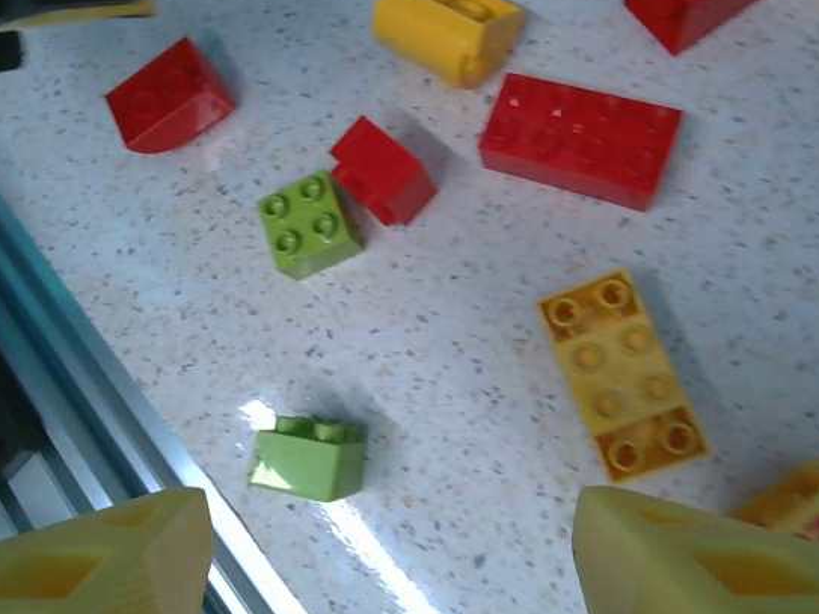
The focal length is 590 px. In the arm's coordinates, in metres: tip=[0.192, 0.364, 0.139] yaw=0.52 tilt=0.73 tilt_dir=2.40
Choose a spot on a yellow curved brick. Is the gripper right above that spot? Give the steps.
Yellow curved brick: pixel (448, 23)
Where the gripper would land: (484, 470)
Gap right in the image ≈ 0.000 m
Gap up in the image ≈ 0.157 m
Image right, in the arm's axes = (cos(yaw), sin(yaw)) = (cos(0.52), sin(0.52)) = (0.868, 0.497)
Image up, in the arm's axes = (-sin(yaw), cos(yaw)) = (-0.497, 0.868)
Move = gap right · image right + gap up · image up = 0.000 · (0.868, 0.497) + 0.157 · (-0.497, 0.868) = (-0.078, 0.136) m
Goal = tip + move = (0.192, 0.364) + (-0.078, 0.136) = (0.114, 0.500) m
Distance to move = √((-0.078)² + 0.136²) = 0.157 m
Lined up (within 0.02 m)? 0.157 ≥ 0.02, so no
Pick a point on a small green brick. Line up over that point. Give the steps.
Small green brick: pixel (308, 457)
Where the gripper would land: (484, 470)
Gap right in the image ≈ -0.055 m
Gap up in the image ≈ 0.006 m
Image right, in the arm's axes = (cos(yaw), sin(yaw)) = (cos(0.52), sin(0.52)) = (0.868, 0.497)
Image up, in the arm's axes = (-sin(yaw), cos(yaw)) = (-0.497, 0.868)
Move = gap right · image right + gap up · image up = -0.055 · (0.868, 0.497) + 0.006 · (-0.497, 0.868) = (-0.051, -0.022) m
Goal = tip + move = (0.192, 0.364) + (-0.051, -0.022) = (0.141, 0.342) m
Distance to move = √((-0.051)² + (-0.022)²) = 0.056 m
Lined up to begin with (within 0.02 m)? 0.056 ≥ 0.02, so no
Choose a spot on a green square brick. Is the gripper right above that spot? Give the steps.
Green square brick: pixel (308, 224)
Where the gripper would land: (484, 470)
Gap right in the image ≈ -0.061 m
Gap up in the image ≈ 0.093 m
Image right, in the arm's axes = (cos(yaw), sin(yaw)) = (cos(0.52), sin(0.52)) = (0.868, 0.497)
Image up, in the arm's axes = (-sin(yaw), cos(yaw)) = (-0.497, 0.868)
Move = gap right · image right + gap up · image up = -0.061 · (0.868, 0.497) + 0.093 · (-0.497, 0.868) = (-0.099, 0.050) m
Goal = tip + move = (0.192, 0.364) + (-0.099, 0.050) = (0.093, 0.414) m
Distance to move = √((-0.099)² + 0.050²) = 0.111 m
Lined up (within 0.02 m)? 0.111 ≥ 0.02, so no
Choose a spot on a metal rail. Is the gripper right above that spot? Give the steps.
Metal rail: pixel (64, 382)
Where the gripper would land: (484, 470)
Gap right in the image ≈ -0.193 m
Gap up in the image ≈ 0.039 m
Image right, in the arm's axes = (cos(yaw), sin(yaw)) = (cos(0.52), sin(0.52)) = (0.868, 0.497)
Image up, in the arm's axes = (-sin(yaw), cos(yaw)) = (-0.497, 0.868)
Move = gap right · image right + gap up · image up = -0.193 · (0.868, 0.497) + 0.039 · (-0.497, 0.868) = (-0.187, -0.062) m
Goal = tip + move = (0.192, 0.364) + (-0.187, -0.062) = (0.005, 0.302) m
Distance to move = √((-0.187)² + (-0.062)²) = 0.197 m
Lined up (within 0.02 m)? 0.197 ≥ 0.02, so no
